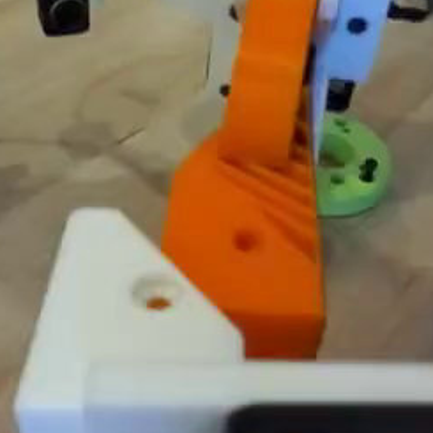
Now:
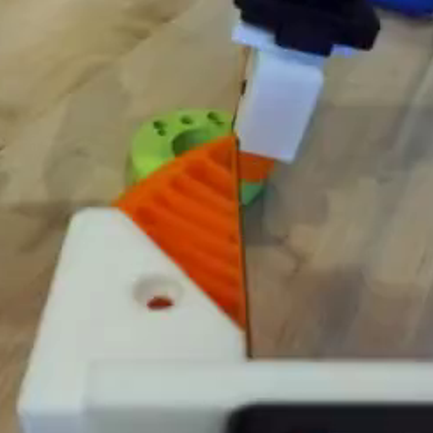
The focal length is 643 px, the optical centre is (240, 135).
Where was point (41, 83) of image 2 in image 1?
[180, 75]
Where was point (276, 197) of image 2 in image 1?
[396, 207]
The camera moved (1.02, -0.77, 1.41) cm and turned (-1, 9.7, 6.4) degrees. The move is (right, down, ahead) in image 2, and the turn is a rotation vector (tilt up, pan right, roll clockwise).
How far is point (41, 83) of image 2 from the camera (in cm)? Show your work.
Same point in image 1: (180, 75)
Lens distortion: small
With the camera's turn undone = (180, 75) rotated by (1, -9.7, -6.4) degrees = (60, 75)
Disparity in x = 60 − 41 = 19 px
Pixels from centre = 60 − 240 = -180 px
Depth = (focal length × move right − pixels from centre × move ahead) / disparity = (643 × 1.02 − (-180) × 1.41) / 19 = (655.86 − (-253.8)) / 19 = 909.66 / 19 = 47.9 cm
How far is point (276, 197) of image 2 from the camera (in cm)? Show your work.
Same point in image 1: (396, 207)
Lens distortion: small
With the camera's turn undone = (396, 207) rotated by (1, -9.7, -6.4) degrees = (290, 183)
Disparity in x = 290 − 276 = 14 px
Pixels from centre = 290 − 240 = 50 px
Depth = (focal length × move right − pixels from centre × move ahead) / disparity = (643 × 1.02 − 50 × 1.41) / 14 = (655.86 − 70.5) / 14 = 585.36 / 14 = 41.8 cm
